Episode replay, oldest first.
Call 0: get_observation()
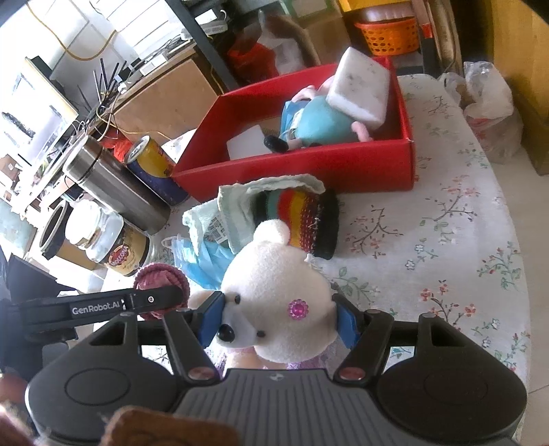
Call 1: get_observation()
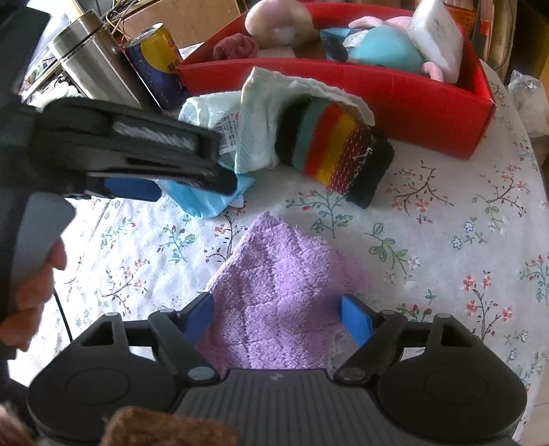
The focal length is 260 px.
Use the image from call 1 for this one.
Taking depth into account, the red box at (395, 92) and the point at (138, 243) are 24.9 centimetres apart.
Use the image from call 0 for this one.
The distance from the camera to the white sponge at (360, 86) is 21.2 centimetres.
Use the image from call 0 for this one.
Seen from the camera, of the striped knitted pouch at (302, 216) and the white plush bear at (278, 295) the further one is the striped knitted pouch.
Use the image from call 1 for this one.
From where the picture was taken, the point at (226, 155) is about 18.0 centimetres away.
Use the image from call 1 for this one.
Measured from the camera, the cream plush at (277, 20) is 21.0 centimetres away.
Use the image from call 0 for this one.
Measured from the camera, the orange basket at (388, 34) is 50.4 centimetres away.
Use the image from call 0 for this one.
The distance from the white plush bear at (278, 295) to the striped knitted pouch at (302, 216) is 12.4 centimetres.
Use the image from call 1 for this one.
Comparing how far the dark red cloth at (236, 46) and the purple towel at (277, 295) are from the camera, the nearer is the purple towel.
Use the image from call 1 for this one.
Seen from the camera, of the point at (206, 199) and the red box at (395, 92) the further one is the point at (206, 199).
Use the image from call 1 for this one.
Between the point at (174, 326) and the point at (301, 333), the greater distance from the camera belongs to the point at (301, 333).
